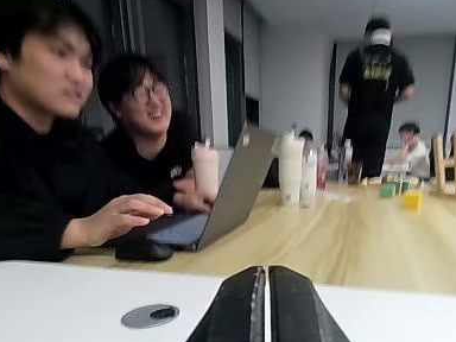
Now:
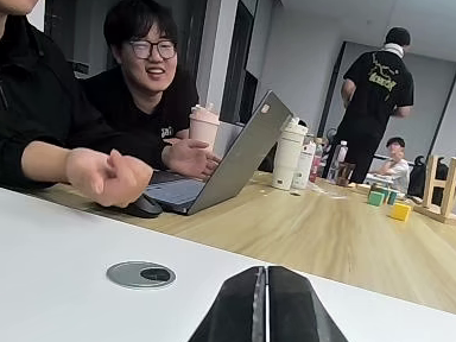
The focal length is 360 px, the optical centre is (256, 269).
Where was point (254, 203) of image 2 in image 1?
[263, 225]
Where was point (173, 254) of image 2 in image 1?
[180, 291]
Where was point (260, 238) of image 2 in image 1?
[266, 258]
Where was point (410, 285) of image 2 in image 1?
[413, 275]
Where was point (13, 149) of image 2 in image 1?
[37, 226]
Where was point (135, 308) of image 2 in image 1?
out of view
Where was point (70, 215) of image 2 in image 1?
[91, 274]
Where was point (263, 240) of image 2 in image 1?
[268, 259]
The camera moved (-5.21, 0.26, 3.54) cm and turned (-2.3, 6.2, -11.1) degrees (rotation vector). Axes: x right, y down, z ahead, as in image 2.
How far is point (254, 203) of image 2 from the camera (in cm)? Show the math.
Same point in image 1: (263, 225)
Lens distortion: small
Corrected for the turn = (263, 225) rotated by (2.3, -6.2, 11.1) degrees = (234, 209)
Disparity in x = 234 - 254 = -20 px
Pixels from centre = 234 - 256 = -22 px
Depth = (focal length * move right - pixels from centre * move ahead) / disparity = (360 * (-5.21) - (-22) * 3.54) / (-20) = (-1875.6 - (-77.88)) / (-20) = -1797.72 / (-20) = 89.9 cm
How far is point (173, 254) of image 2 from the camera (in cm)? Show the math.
Same point in image 1: (180, 291)
Lens distortion: small
Corrected for the turn = (180, 291) rotated by (2.3, -6.2, 11.1) degrees = (137, 258)
Disparity in x = 137 - 173 = -36 px
Pixels from centre = 137 - 256 = -119 px
Depth = (focal length * move right - pixels from centre * move ahead) / disparity = (360 * (-5.21) - (-119) * 3.54) / (-36) = (-1875.6 - (-421.26)) / (-36) = -1454.34 / (-36) = 40.4 cm
